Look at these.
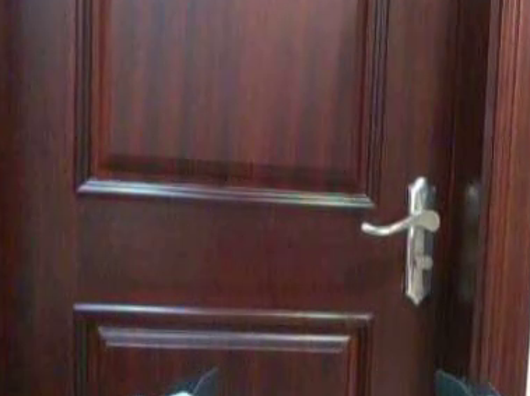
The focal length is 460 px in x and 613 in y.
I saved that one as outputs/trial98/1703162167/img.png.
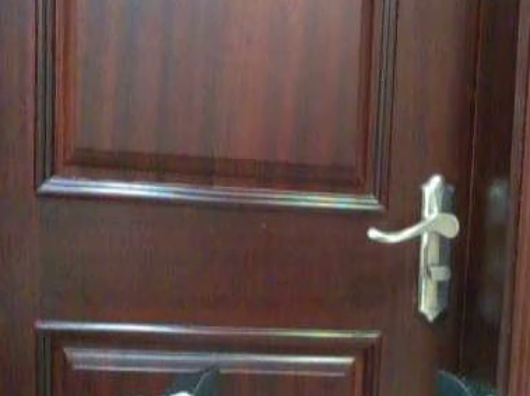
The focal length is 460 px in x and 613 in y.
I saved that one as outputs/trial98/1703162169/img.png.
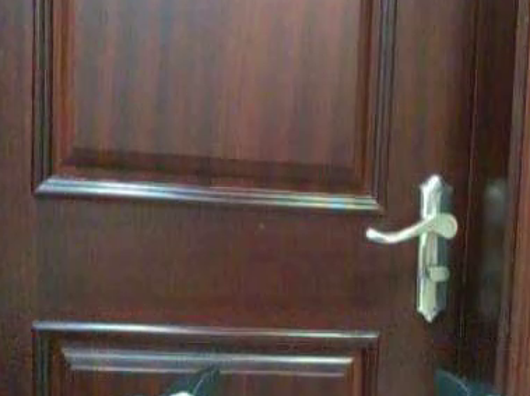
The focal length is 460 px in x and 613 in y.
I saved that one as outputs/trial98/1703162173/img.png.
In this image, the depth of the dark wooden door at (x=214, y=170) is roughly sixty-four centimetres.
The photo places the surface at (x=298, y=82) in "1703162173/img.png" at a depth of sixty-three centimetres.
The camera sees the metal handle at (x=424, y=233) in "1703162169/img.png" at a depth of fifty-nine centimetres.
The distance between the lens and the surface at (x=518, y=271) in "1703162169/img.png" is fifty-two centimetres.
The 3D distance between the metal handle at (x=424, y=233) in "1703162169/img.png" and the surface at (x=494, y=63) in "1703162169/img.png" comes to nineteen centimetres.
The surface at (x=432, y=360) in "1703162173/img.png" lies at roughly sixty-three centimetres from the camera.
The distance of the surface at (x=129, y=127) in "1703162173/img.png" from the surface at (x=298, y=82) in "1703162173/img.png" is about twenty-three centimetres.
